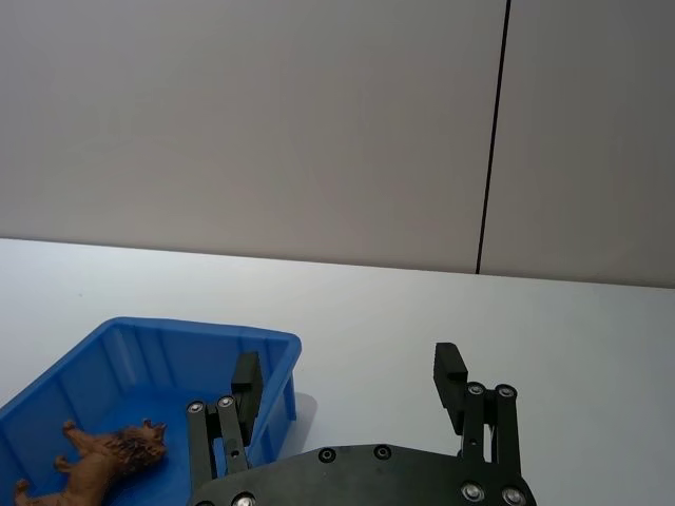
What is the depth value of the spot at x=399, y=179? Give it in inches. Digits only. 20.3
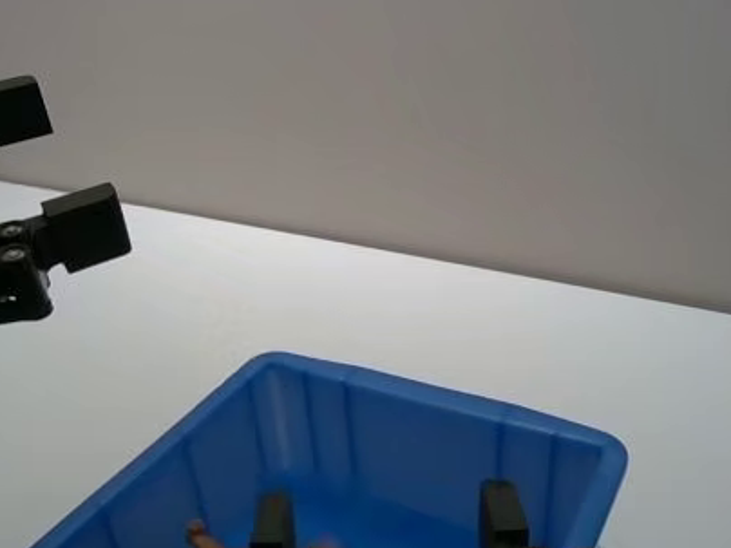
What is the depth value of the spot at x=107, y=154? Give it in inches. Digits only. 29.5
